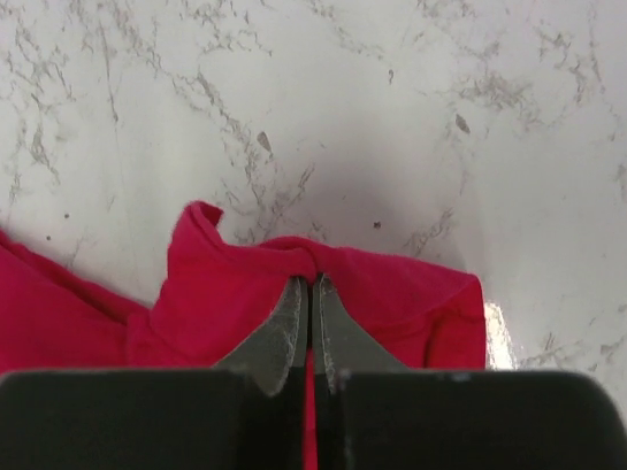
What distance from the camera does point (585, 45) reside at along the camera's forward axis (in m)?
0.258

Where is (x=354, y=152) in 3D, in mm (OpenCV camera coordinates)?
(27, -53, 287)

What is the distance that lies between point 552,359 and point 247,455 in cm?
25.7

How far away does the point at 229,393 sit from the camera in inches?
1.36

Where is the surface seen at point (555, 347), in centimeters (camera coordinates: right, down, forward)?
(13.6, 6.3, 25.1)

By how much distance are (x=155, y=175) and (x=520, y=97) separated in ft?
0.811

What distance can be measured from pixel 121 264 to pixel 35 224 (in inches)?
3.35

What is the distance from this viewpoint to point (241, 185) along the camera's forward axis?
0.305 meters

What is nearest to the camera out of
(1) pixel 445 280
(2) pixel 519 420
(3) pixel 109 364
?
(2) pixel 519 420

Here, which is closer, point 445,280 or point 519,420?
point 519,420

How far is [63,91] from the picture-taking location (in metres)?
0.349

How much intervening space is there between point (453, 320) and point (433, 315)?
15 mm

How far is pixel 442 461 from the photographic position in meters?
0.030

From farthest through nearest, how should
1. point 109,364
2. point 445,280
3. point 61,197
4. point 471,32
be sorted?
1. point 61,197
2. point 109,364
3. point 471,32
4. point 445,280

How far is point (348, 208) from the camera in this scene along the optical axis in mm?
286

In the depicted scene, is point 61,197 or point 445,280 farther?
point 61,197

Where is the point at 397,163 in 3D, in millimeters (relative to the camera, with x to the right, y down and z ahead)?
(53, -45, 280)

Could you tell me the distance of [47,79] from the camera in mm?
354

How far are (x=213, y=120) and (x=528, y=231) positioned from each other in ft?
0.714

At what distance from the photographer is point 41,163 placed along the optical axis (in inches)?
13.73

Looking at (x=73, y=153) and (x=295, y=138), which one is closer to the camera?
(x=295, y=138)

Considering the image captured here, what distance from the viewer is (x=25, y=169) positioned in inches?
13.86

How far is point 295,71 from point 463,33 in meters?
0.110
